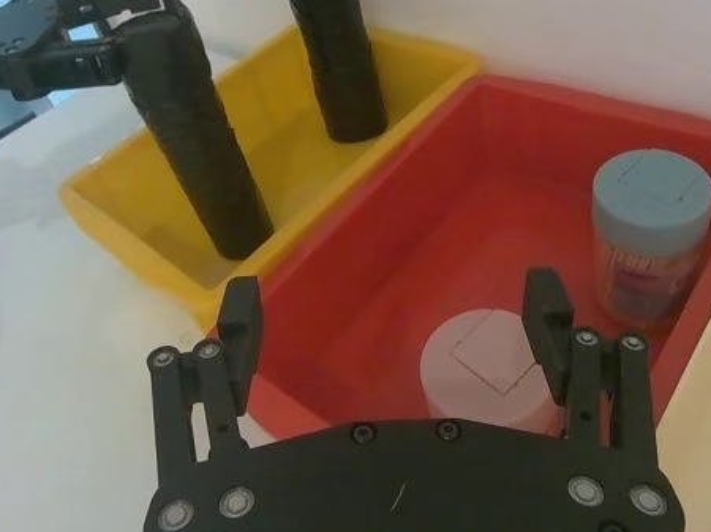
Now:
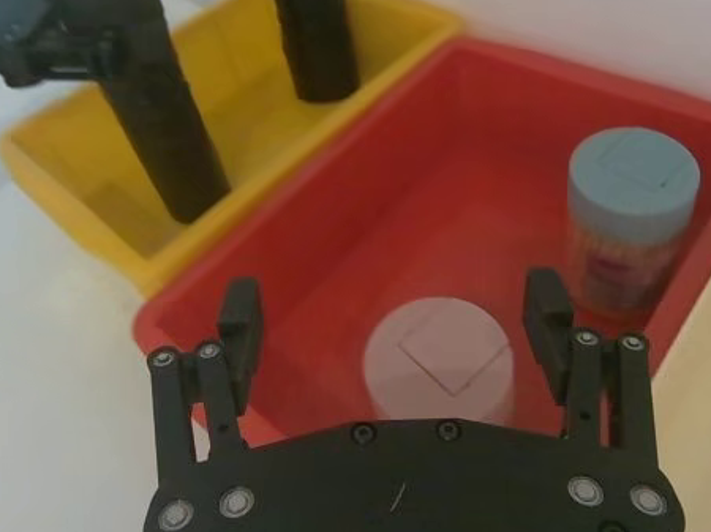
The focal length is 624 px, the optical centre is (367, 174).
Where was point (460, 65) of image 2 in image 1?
[483, 100]
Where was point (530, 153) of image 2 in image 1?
[553, 179]
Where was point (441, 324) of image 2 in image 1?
[487, 333]
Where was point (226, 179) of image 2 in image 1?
[269, 216]
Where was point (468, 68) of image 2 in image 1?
[491, 103]
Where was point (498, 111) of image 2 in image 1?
[521, 141]
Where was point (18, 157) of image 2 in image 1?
[81, 203]
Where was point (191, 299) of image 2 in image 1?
hidden
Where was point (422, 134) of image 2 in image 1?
[451, 166]
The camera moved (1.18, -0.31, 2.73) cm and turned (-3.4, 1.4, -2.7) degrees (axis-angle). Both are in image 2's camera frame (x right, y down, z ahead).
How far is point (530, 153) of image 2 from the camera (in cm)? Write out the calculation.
Same point in image 1: (553, 179)
Lens distortion: small
Corrected for the turn = (553, 179) rotated by (3.4, -1.4, 2.7) degrees = (537, 150)
Disparity in x = 537 - 530 = 7 px, too small to triangulate
Depth by eye ≈ 36.5 cm
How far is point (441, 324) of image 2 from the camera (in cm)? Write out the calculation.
Same point in image 1: (487, 333)
Lens distortion: small
Corrected for the turn = (487, 333) rotated by (3.4, -1.4, 2.7) degrees = (463, 299)
Disparity in y = 299 - 324 = -25 px
Pixels from centre = 299 - 174 = 125 px
Depth = (focal length × move down - pixels from centre × move ahead) / disparity = (624 × (-0.31) - 125 × 2.73) / (-25) = (-193.44 - 341.25) / (-25) = -534.69 / (-25) = 21.4 cm
